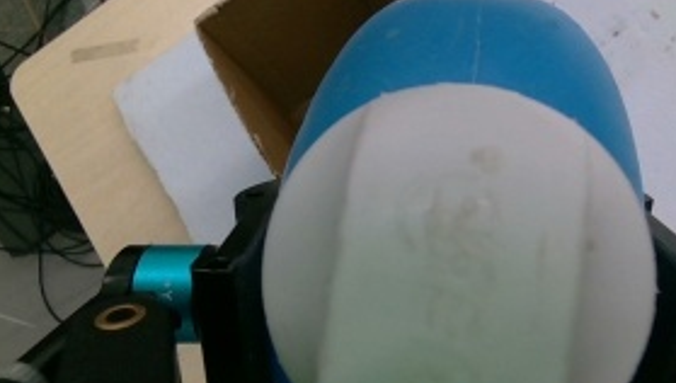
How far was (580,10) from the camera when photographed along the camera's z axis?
0.40 m

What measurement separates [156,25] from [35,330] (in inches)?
39.18

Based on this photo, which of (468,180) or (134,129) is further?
(134,129)

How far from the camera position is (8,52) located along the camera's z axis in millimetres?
1332

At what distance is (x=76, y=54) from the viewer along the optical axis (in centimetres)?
50.9

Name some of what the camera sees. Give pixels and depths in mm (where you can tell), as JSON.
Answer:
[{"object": "box", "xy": [289, 49], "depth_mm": 341}, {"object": "bottle", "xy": [483, 49]}]

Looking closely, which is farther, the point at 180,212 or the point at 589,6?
the point at 180,212

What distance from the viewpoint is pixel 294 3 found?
0.991 feet

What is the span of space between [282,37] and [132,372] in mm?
286

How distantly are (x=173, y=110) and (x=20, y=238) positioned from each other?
921 mm

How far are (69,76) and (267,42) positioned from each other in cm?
27.4

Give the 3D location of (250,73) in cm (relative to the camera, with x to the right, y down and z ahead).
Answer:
(-5.4, -7.4, 34.3)

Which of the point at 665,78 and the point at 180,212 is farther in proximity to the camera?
the point at 180,212

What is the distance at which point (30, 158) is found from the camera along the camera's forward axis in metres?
1.18

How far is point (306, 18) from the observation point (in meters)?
0.32

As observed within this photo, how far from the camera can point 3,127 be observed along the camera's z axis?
118.8 centimetres

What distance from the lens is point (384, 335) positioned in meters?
0.06

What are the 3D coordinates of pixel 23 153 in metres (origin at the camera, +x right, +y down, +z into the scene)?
(-0.662, -0.078, 1.182)
